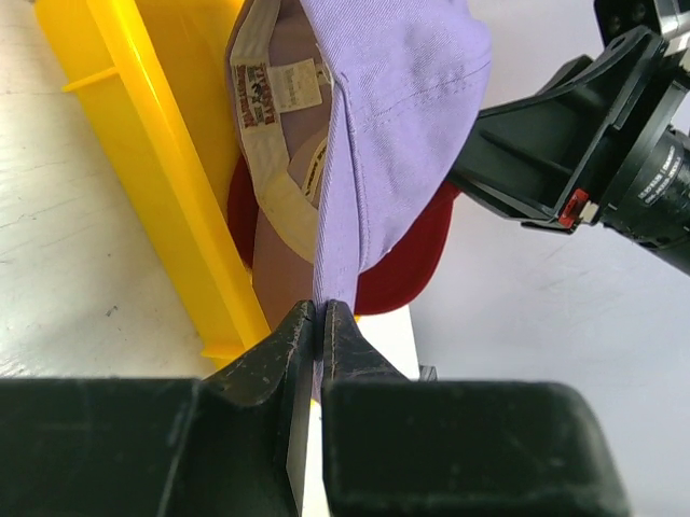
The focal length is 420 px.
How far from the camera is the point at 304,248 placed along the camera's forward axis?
0.206 metres

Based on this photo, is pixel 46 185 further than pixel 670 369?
No

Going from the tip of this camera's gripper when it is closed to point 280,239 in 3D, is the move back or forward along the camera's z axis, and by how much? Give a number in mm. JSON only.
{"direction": "forward", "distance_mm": 77}

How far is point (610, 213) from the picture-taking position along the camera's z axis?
22.8 centimetres

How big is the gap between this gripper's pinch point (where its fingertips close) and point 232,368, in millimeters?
66

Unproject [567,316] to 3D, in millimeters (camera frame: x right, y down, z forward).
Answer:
(322, 75, 587)

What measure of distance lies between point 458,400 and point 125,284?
0.218 metres

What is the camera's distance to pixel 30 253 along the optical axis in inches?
6.94

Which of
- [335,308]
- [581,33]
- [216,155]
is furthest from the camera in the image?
[581,33]

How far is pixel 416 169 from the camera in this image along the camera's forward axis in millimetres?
161

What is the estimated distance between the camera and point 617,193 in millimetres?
203

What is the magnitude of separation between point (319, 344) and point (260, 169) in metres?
0.161

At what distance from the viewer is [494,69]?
0.502 metres

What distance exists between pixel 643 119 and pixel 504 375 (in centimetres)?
53.9

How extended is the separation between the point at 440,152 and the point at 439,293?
1.652 feet

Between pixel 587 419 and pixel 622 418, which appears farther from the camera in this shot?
pixel 622 418

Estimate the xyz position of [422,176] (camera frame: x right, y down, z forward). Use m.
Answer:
(0.033, -0.034, 0.165)

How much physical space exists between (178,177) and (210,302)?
77 mm

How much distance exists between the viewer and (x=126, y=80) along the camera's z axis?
0.513 feet

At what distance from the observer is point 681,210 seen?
8.61 inches

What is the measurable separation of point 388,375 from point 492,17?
0.532 m

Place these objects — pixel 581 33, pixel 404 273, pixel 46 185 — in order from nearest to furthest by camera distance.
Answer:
1. pixel 46 185
2. pixel 404 273
3. pixel 581 33

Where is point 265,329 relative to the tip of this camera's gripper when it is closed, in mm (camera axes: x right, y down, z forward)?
(-31, 17, 67)

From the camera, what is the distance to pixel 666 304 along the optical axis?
1.744 ft

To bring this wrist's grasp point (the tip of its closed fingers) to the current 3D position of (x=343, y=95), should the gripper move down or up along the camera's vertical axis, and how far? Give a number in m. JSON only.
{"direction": "up", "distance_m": 0.067}

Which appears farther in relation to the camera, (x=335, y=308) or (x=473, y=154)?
(x=473, y=154)

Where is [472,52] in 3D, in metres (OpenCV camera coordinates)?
(0.050, -0.077, 0.153)
